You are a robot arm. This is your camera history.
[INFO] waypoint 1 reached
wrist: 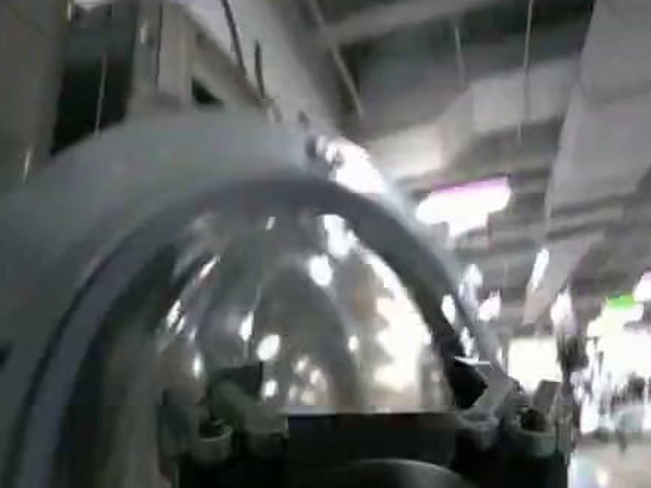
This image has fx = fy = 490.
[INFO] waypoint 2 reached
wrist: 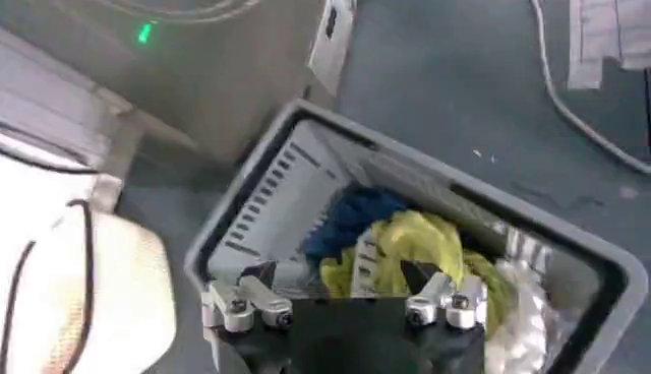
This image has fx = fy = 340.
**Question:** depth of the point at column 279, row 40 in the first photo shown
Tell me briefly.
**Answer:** Maybe 3.63 m.

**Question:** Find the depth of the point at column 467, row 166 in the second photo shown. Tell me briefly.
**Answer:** About 0.46 m from the camera.

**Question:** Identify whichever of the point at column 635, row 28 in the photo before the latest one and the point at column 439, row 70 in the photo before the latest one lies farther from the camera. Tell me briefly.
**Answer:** The point at column 439, row 70 in the photo before the latest one is further.

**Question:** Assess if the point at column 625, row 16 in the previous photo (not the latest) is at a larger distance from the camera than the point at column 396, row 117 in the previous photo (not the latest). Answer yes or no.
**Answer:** no

